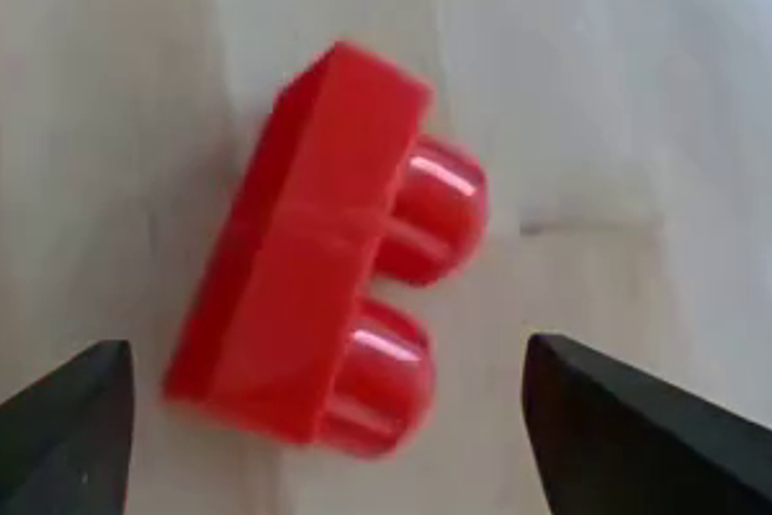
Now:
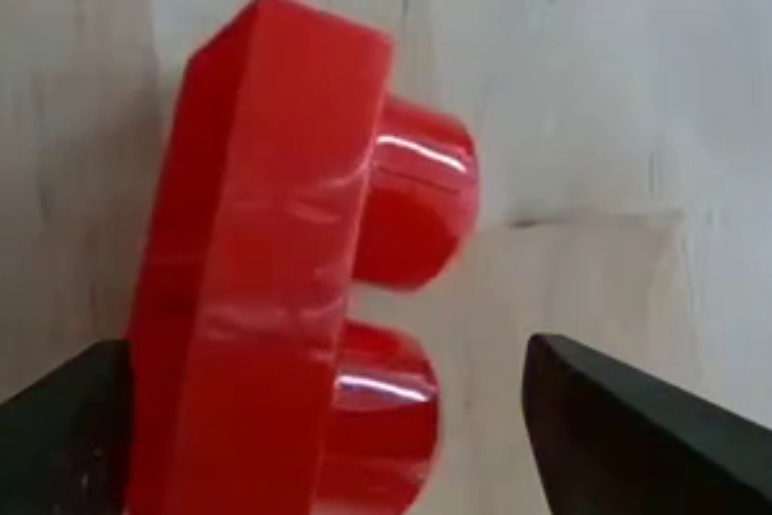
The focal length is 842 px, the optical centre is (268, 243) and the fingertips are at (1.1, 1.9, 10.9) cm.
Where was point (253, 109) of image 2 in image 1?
[317, 135]
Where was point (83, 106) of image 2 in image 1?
[179, 141]
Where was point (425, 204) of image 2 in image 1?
[442, 218]
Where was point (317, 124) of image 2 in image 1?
[360, 154]
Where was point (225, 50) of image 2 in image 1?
[300, 91]
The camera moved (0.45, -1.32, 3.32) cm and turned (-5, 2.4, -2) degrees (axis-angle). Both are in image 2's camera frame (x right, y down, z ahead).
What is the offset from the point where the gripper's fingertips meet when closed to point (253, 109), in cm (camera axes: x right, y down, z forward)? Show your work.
In image 1: (317, 135)
Lens distortion: small
With the camera's turn undone = (317, 135) rotated by (5, -2.4, 2) degrees = (287, 61)
Parallax in y = 61 - 109 = -48 px
Pixels from centre = 61 - 243 = -182 px
Depth = (focal length * move down - pixels from centre * move ahead) / parallax = (842 * (-1.32) - (-182) * 3.32) / (-48) = (-1111.44 - (-604.24)) / (-48) = -507.2 / (-48) = 10.6 cm
Right of the camera = (x - centre x) * depth / focal length = (253 - 268) * 10.6 / 842 = -0.2 cm
Down from the camera = (y - centre y) * depth / focal length = (109 - 243) * 10.6 / 842 = -1.7 cm
Offset = (right, down, depth) - fingertips = (-0.2, -1.7, 10.6) - (1.1, 1.9, 10.9) = (-1.3, -3.6, -0.3) cm
Between the fingers? no
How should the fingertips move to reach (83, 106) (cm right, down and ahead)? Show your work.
In image 1: (179, 141)
Lens distortion: small
With the camera's turn undone = (179, 141) rotated by (5, -2.4, 2) degrees = (147, 61)
Parallax in x = 147 - 83 = 64 px
Pixels from centre = 147 - 268 = -121 px
Depth = (focal length * move right - pixels from centre * move ahead) / parallax = (842 * 0.45 - (-121) * 3.32) / 64 = (378.9 - (-401.72)) / 64 = 780.62 / 64 = 12.2 cm
Right of the camera = (x - centre x) * depth / focal length = (83 - 268) * 12.2 / 842 = -2.7 cm
Down from the camera = (y - centre y) * depth / focal length = (106 - 243) * 12.2 / 842 = -2.0 cm
Offset = (right, down, depth) - fingertips = (-2.7, -2.0, 12.2) - (1.1, 1.9, 10.9) = (-3.8, -3.9, 1.3) cm
Between the fingers? no
